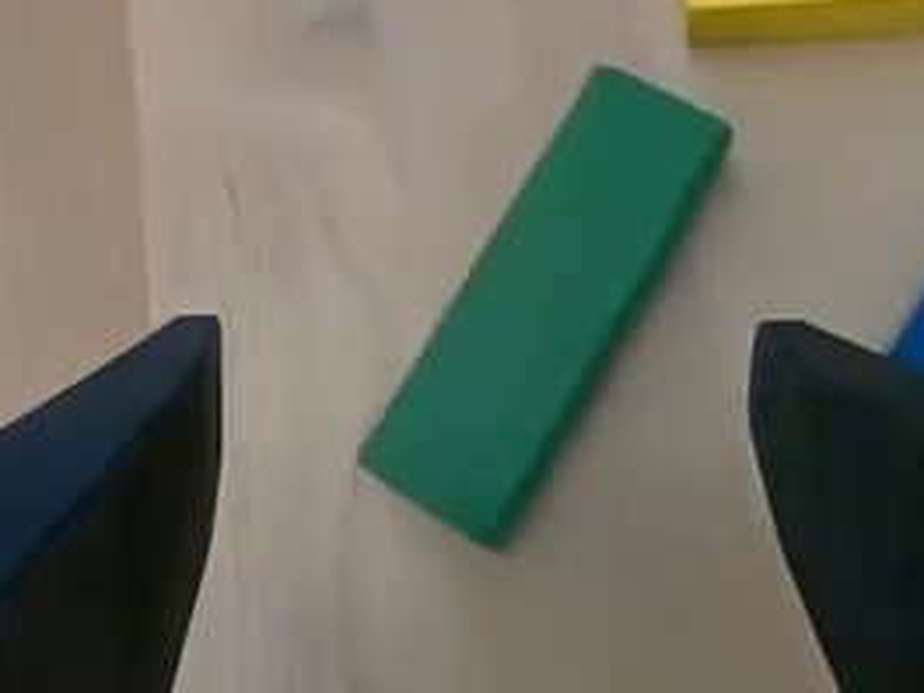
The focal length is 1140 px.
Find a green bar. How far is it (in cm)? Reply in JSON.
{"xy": [544, 302], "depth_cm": 17.2}
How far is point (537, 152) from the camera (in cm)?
19.3
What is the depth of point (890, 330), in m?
0.17
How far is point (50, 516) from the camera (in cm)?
6.7
